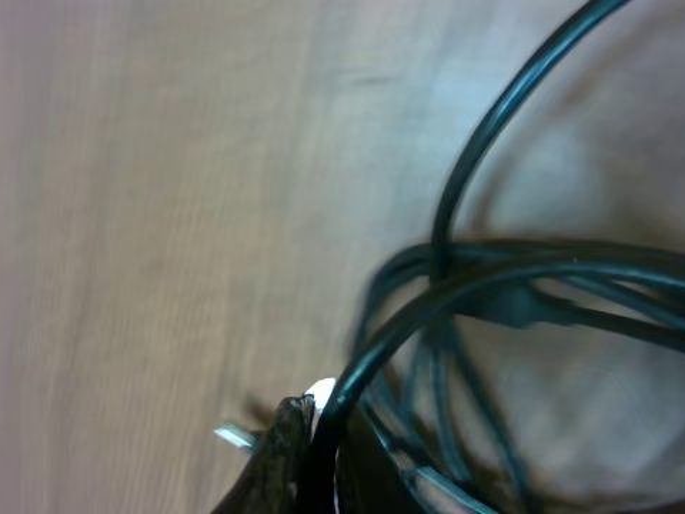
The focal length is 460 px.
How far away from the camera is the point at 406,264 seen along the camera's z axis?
0.497 ft

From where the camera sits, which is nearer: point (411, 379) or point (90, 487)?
point (411, 379)

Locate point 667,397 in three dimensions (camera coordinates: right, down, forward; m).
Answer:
(0.090, 0.039, 0.128)

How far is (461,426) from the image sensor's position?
0.506 feet

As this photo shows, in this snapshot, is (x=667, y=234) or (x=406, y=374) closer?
(x=667, y=234)

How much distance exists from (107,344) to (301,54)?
16.7cm

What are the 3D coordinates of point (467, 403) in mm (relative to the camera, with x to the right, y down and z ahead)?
(41, 48, 152)

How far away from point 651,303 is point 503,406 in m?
0.053

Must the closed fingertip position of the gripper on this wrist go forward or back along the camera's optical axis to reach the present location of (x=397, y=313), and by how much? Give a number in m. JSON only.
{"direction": "forward", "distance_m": 0.051}

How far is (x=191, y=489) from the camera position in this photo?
221mm

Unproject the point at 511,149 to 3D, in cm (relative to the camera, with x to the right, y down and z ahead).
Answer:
(4.8, -3.1, 13.1)

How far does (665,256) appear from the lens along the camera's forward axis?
120 mm

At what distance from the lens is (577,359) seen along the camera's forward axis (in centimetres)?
13.6

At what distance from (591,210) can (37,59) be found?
232mm

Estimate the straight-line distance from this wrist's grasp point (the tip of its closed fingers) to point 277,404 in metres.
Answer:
0.098

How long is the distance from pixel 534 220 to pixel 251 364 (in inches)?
4.73

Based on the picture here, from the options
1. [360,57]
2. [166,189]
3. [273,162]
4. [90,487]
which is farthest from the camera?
[90,487]

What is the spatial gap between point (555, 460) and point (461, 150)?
0.100 m

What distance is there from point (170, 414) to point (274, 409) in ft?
0.202

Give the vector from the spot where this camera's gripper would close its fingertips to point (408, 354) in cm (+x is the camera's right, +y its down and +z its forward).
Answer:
(2.4, -0.2, 6.0)

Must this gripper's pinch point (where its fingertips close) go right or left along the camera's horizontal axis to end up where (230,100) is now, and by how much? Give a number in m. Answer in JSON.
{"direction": "left", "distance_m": 0.039}

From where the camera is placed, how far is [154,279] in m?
0.201

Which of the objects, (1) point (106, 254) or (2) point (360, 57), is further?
(1) point (106, 254)

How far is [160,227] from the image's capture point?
0.193 meters

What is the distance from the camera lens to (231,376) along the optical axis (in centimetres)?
19.4

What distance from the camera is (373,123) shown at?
0.146 meters

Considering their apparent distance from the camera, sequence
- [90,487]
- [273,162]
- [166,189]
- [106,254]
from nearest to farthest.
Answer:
[273,162] → [166,189] → [106,254] → [90,487]
